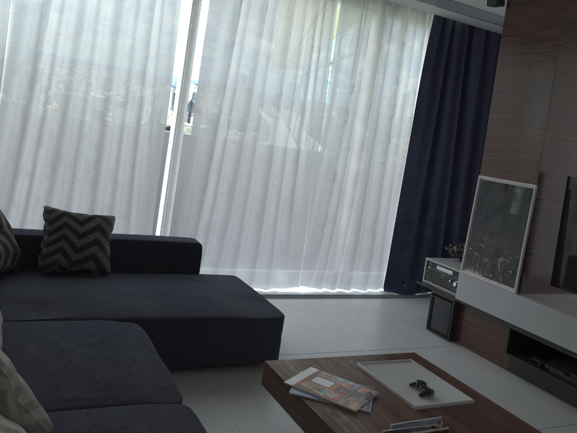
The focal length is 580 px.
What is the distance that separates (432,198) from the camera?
17.8 ft

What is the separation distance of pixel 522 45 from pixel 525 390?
7.20ft

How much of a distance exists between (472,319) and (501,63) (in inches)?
70.7

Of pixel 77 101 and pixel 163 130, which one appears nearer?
pixel 77 101

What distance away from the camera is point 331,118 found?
4.82 metres

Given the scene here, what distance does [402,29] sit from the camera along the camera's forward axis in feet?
16.2

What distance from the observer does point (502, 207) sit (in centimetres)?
388

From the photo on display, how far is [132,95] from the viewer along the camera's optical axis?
416 centimetres

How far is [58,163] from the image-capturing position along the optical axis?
398 cm

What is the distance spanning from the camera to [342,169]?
4966 millimetres

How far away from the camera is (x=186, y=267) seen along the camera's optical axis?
3.87 metres

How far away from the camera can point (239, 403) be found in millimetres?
2870

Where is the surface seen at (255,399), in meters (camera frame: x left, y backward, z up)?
(0.16, -2.93, -0.88)

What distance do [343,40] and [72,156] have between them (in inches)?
91.7

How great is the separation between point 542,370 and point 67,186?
3.28 m

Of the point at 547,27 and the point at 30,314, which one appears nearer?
the point at 30,314

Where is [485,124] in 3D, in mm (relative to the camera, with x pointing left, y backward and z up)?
(-1908, -5514, 886)

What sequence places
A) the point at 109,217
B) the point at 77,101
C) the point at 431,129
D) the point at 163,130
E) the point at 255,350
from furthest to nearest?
the point at 431,129 > the point at 163,130 > the point at 77,101 > the point at 109,217 > the point at 255,350

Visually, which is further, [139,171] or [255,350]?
[139,171]

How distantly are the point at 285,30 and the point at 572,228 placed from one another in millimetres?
2511

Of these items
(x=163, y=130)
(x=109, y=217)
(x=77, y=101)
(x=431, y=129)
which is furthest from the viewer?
(x=431, y=129)

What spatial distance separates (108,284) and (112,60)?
164 centimetres

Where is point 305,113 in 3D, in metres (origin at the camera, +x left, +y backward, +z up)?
(-0.14, -4.74, 0.85)
